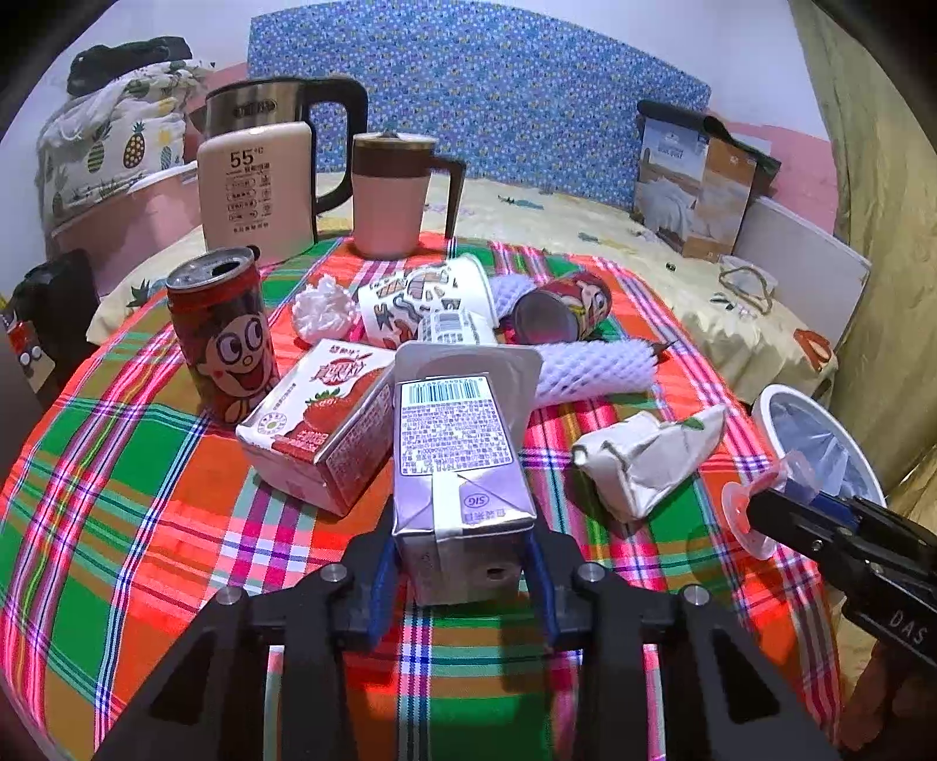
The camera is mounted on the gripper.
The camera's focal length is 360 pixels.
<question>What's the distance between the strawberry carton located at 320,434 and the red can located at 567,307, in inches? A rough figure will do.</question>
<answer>approximately 7 inches</answer>
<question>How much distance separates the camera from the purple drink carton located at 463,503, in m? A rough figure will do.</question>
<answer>approximately 0.09 metres</answer>
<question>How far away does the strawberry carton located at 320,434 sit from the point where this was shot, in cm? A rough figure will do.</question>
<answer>approximately 13 centimetres</answer>
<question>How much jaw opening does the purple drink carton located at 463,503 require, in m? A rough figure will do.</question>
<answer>approximately 0.04 metres</answer>
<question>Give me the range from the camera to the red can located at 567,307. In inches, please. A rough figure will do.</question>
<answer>approximately 9 inches</answer>
